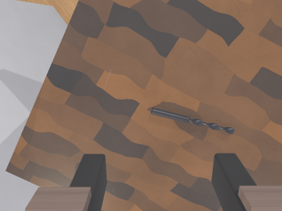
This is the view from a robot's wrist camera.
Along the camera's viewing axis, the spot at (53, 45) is 773 millimetres out.
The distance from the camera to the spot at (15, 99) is 478 millimetres.
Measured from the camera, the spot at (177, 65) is 208 millimetres away.
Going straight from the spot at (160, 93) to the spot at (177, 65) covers 30 millimetres.
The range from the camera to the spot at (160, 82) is 214 millimetres.
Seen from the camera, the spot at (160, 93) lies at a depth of 218 millimetres.
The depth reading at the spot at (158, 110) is 218 millimetres.
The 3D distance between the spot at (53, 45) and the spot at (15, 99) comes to 351 millimetres.
